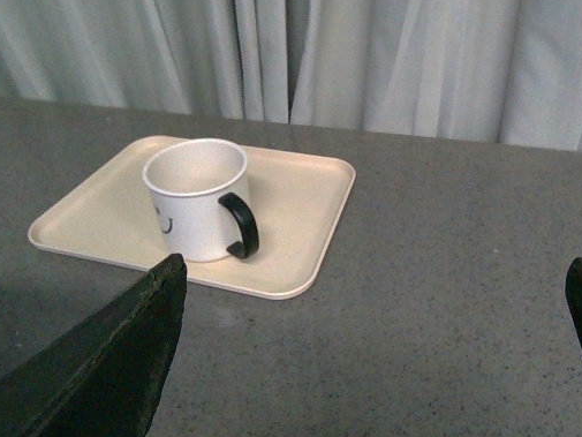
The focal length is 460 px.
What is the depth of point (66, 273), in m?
0.433
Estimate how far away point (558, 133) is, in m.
0.601
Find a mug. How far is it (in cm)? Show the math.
Position in the image: (196, 178)
Edges: (191, 141), (208, 261)
Apparent size = √((208 − 191)² + (261 − 141)²) = 121 px
True size ≈ 12.2 cm
Distance from the camera = focal length × true size ÷ apparent size = 460 × 12.2 ÷ 121 = 46.4 cm
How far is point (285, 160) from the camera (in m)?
0.602
